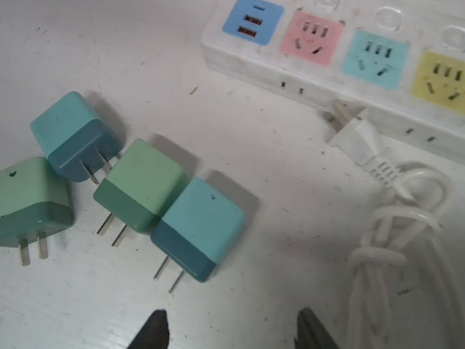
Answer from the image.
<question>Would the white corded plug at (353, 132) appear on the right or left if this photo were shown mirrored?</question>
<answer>left</answer>
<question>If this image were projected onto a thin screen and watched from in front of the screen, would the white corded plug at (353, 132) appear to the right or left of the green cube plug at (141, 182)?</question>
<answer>right</answer>
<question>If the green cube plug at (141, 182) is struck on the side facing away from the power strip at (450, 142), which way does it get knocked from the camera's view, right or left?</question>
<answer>right</answer>
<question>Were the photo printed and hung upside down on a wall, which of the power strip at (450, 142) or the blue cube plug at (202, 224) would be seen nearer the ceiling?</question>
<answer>the blue cube plug</answer>
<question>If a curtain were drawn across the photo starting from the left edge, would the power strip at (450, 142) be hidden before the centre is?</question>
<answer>no</answer>
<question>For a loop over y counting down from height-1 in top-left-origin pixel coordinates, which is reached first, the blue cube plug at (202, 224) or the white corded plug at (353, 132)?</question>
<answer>the blue cube plug</answer>
